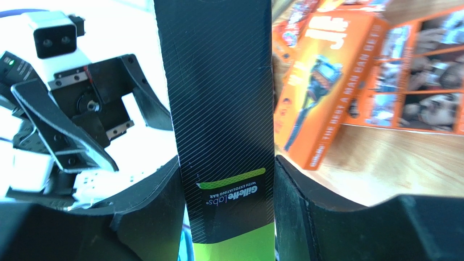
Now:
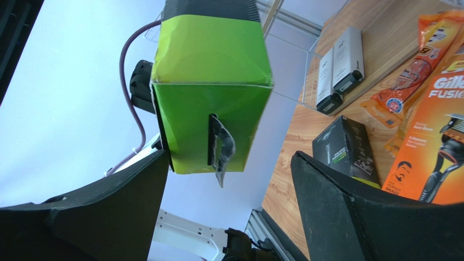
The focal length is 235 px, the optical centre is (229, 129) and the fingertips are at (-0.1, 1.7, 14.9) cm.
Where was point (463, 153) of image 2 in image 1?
[319, 92]
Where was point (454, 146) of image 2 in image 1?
[315, 85]
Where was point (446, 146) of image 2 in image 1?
[311, 85]
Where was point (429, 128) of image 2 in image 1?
[304, 68]
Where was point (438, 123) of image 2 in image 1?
[309, 63]
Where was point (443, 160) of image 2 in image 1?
[308, 97]
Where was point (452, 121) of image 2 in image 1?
[318, 62]
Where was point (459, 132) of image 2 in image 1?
[319, 74]
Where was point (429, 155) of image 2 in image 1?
[301, 93]
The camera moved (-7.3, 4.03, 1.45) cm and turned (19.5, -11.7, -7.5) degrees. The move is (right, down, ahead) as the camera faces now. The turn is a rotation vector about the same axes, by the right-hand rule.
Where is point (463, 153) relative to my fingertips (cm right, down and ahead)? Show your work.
In image 1: (319, 92)
Lens distortion: small
Without the rotation = (319, 92) rotated by (-19.5, 11.7, 7.5) degrees = (381, 190)
Disparity in x = 381 - 463 = -82 px
Pixels from centre = 381 - 229 = 152 px
Depth = (focal length × move right - pixels from centre × move ahead) / disparity = (235 × (-7.3) - 152 × 1.45) / (-82) = (-1715.5 - 220.4) / (-82) = -1935.9 / (-82) = 23.6 cm
Right of the camera ≈ 23.8 cm
Down from the camera ≈ 2.4 cm
From the fingertips = (right, down, depth) - fingertips = (23.8, 2.4, 23.6) - (-0.1, 1.7, 14.9) = (23.9, 0.7, 8.7) cm
Would closing now pinch that exact spot? no
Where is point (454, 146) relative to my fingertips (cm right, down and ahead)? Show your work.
In image 1: (315, 85)
Lens distortion: small
Without the rotation = (315, 85) rotated by (-19.5, 11.7, 7.5) degrees = (376, 182)
Disparity in x = 376 - 454 = -78 px
Pixels from centre = 376 - 229 = 147 px
Depth = (focal length × move right - pixels from centre × move ahead) / disparity = (235 × (-7.3) - 147 × 1.45) / (-78) = (-1715.5 - 213.15) / (-78) = -1928.65 / (-78) = 24.7 cm
Right of the camera ≈ 24.0 cm
Down from the camera ≈ 1.8 cm
From the fingertips = (right, down, depth) - fingertips = (24.0, 1.8, 24.7) - (-0.1, 1.7, 14.9) = (24.1, 0.1, 9.8) cm
Would closing now pinch that exact spot? no
